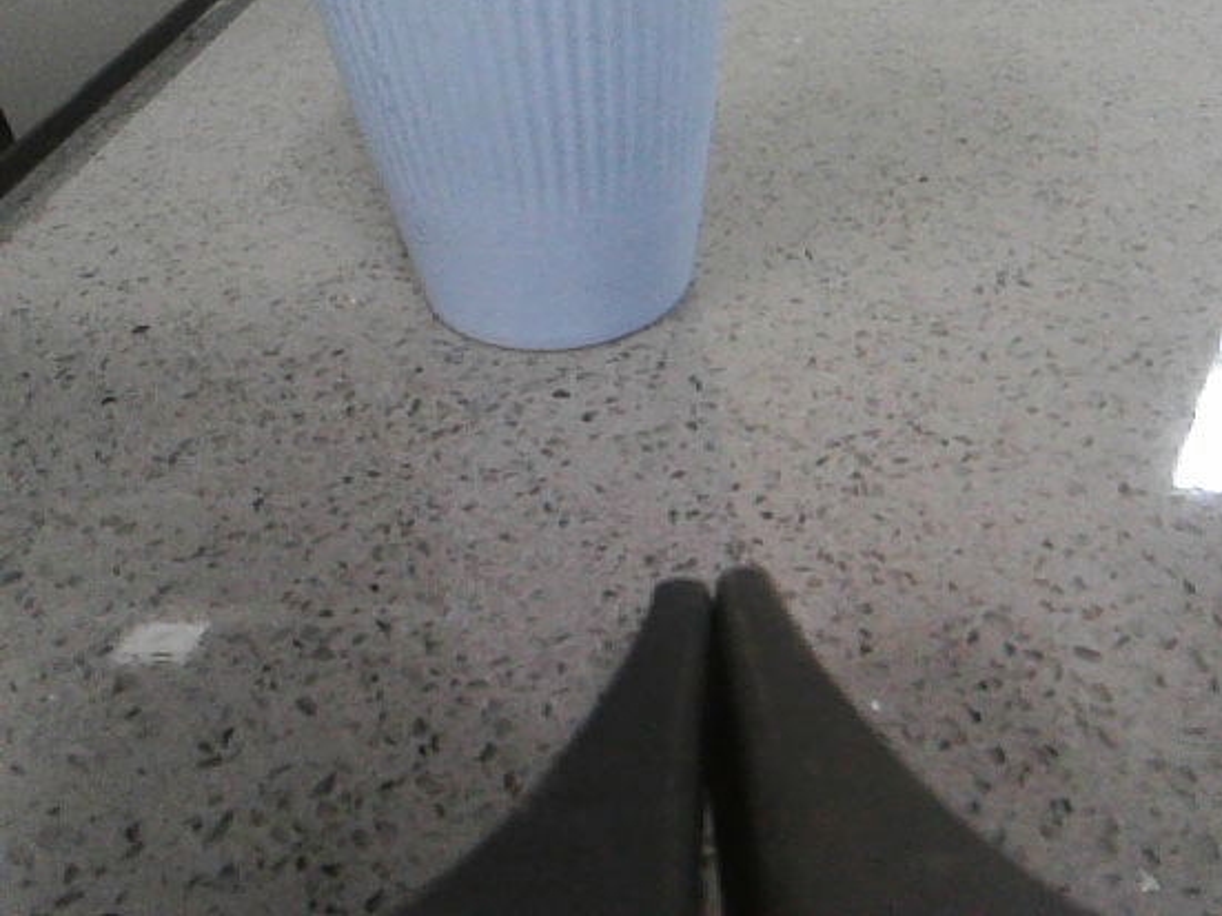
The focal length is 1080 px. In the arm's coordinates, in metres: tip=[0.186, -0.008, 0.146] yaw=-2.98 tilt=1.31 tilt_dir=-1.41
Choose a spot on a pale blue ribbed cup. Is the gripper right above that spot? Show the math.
Pale blue ribbed cup: pixel (522, 87)
Going straight down, the gripper lands at: (733, 812)
Error right in the image ≈ -0.028 m
Error up in the image ≈ 0.086 m
Image right, in the arm's axes = (cos(yaw), sin(yaw)) = (cos(-2.98), sin(-2.98)) = (-0.987, -0.161)
Image up, in the arm's axes = (-sin(yaw), cos(yaw)) = (0.161, -0.987)
Move = error right × image right + error up × image up = -0.028 × (-0.987, -0.161) + 0.086 × (0.161, -0.987) = (0.041, -0.080) m
Goal = tip + move = (0.186, -0.008) + (0.041, -0.080) = (0.227, -0.088) m
Length of the move = √(0.041² + (-0.080)²) = 0.090 m
Lined up (within 0.02 m)? 0.090 ≥ 0.02, so no
